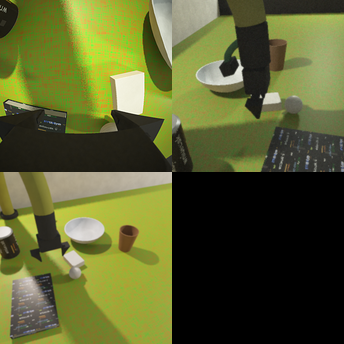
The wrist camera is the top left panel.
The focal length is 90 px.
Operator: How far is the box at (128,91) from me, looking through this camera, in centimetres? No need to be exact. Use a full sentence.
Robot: The box at (128,91) sits 12 centimetres from the camera.
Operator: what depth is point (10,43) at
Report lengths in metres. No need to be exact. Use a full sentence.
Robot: Point (10,43) appears at a camera distance of 0.11 metres.
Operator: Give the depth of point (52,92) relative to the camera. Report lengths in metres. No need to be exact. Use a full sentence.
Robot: Measured from the camera, point (52,92) is 0.14 metres away.
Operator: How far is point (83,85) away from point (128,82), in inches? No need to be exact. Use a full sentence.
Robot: The real-world distance between point (83,85) and point (128,82) is approximately 3 inches.
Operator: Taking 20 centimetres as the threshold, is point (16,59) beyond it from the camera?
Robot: No
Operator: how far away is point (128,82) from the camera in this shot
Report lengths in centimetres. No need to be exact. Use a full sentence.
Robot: Seen from the camera, point (128,82) lies at a depth of 12 centimetres.
